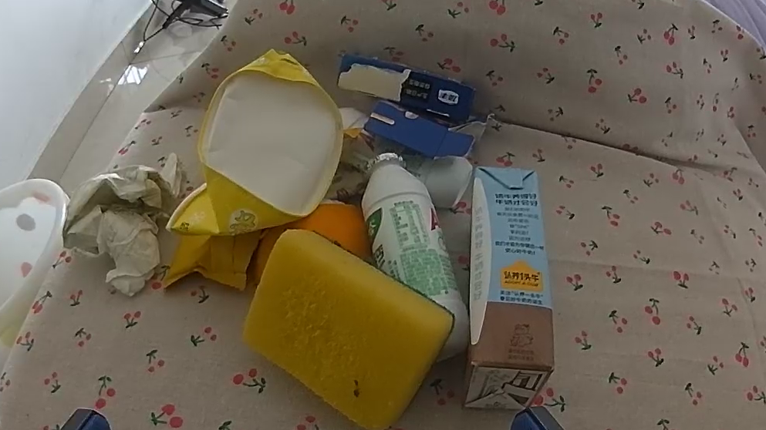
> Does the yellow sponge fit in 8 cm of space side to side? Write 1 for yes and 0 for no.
1
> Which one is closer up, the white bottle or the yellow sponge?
yellow sponge
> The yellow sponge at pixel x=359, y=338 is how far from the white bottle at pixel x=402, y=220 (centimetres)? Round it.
7
